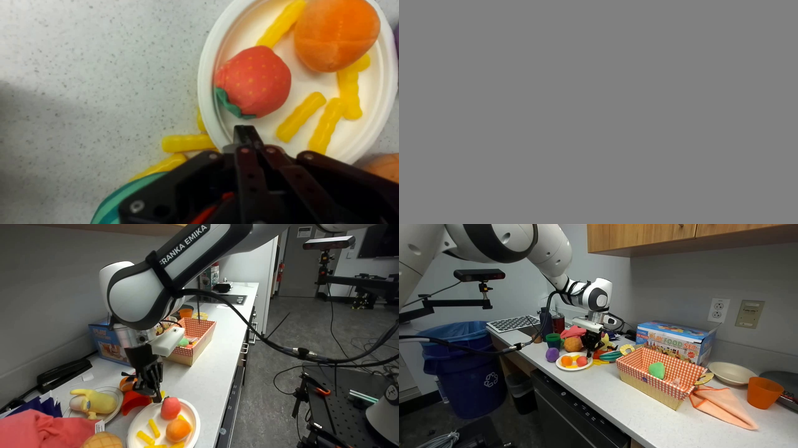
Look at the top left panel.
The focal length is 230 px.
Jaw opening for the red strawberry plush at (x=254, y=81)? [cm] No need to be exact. Around 5 cm.
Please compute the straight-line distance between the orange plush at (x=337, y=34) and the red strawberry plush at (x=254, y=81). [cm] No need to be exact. Around 6 cm.
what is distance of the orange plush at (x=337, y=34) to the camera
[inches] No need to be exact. Around 6 in.
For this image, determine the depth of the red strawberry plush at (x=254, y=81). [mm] Around 152 mm.
